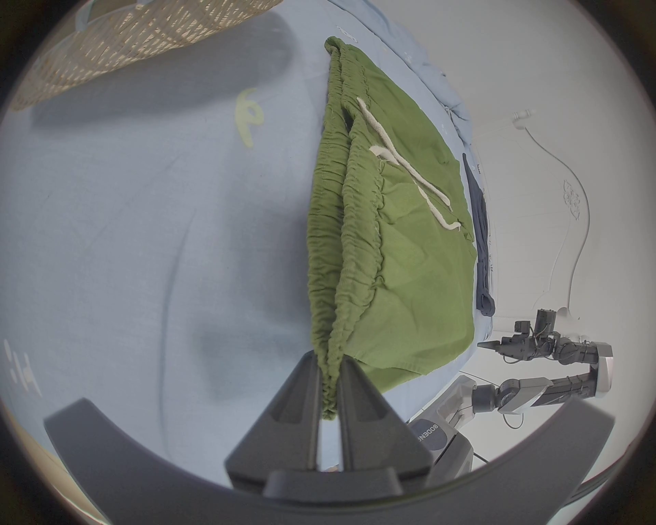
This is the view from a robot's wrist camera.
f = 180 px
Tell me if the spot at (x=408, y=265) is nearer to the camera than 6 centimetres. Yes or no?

No.

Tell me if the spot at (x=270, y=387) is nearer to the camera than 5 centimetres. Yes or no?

No.

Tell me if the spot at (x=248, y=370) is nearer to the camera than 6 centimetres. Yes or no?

No.

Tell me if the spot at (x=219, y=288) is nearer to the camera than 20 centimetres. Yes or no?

Yes.

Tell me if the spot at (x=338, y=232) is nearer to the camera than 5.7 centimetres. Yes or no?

No.

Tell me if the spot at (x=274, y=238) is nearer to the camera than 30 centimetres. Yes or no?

Yes.

